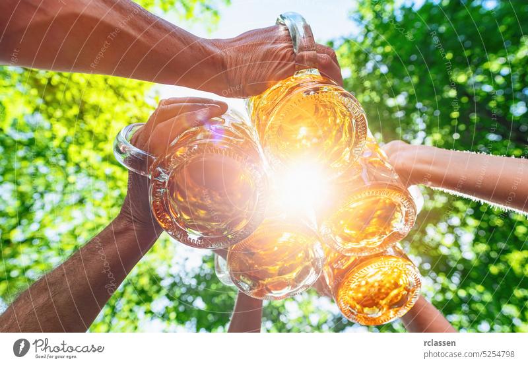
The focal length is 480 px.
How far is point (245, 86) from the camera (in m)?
0.487
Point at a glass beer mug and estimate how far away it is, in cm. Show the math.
Position in the image: (308, 113)
Edges: (280, 15), (330, 176)
Apparent span = sqrt((330 - 280)**2 + (176 - 15)**2) = 169 px
True span ~ 16.0 cm
Depth = focal length * true span / apparent span = 480 * 16.0 / 169 = 45.4 cm
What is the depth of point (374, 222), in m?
0.476
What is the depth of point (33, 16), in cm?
43.7
